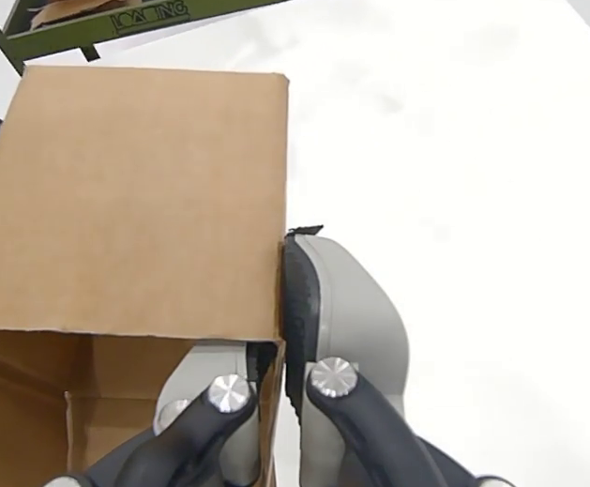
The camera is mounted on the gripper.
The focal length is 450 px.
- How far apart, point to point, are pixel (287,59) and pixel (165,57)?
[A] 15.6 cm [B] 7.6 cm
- [A] 15.6 cm
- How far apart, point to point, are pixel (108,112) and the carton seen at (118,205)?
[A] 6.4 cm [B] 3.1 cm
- [B] 3.1 cm
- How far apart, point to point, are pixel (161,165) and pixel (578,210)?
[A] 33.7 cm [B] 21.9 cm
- [A] 33.7 cm
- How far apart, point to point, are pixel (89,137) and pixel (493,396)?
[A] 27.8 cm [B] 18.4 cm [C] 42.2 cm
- [A] 27.8 cm
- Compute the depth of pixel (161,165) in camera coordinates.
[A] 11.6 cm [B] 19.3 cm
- [A] 11.6 cm
